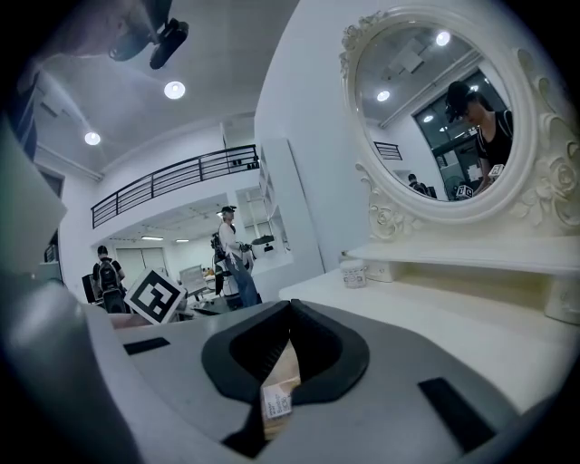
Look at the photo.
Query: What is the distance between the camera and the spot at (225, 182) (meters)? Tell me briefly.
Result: Its depth is about 3.00 metres.
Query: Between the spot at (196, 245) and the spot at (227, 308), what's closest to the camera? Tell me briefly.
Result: I'd say the spot at (227, 308).
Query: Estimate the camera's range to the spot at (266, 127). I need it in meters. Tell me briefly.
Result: Close to 1.79 metres.
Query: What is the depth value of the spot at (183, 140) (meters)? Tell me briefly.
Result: Approximately 2.96 metres.
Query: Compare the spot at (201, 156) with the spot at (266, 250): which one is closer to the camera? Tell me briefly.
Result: The closer one is the spot at (266, 250).
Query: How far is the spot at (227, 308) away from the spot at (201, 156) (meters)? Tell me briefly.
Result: I'd say 3.68 metres.
